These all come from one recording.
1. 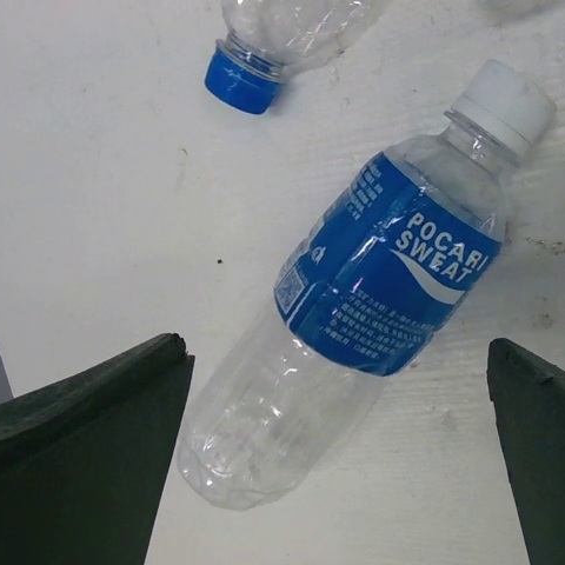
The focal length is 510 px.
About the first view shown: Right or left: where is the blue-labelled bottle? right
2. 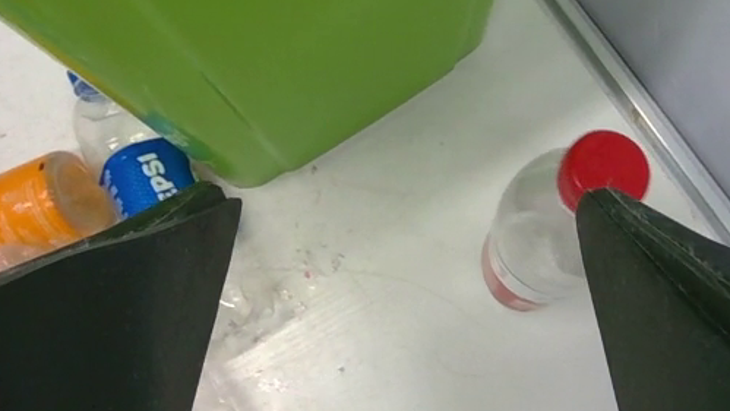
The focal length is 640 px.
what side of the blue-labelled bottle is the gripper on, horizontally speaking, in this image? right
